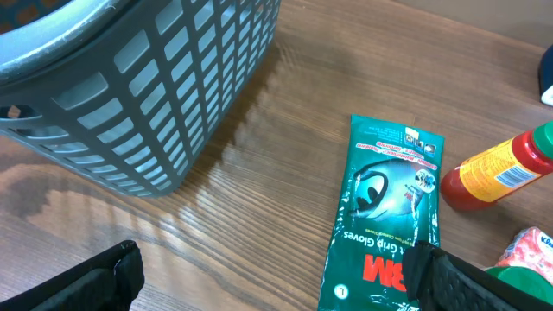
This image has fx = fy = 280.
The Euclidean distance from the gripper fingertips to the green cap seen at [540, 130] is 12.4 in.
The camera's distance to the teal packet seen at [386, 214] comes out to 14.0 in.
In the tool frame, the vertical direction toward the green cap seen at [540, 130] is down.
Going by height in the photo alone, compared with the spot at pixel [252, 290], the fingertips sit higher.
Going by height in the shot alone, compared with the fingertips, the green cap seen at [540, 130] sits higher.
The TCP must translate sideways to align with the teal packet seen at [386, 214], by 5.5 in to the right.
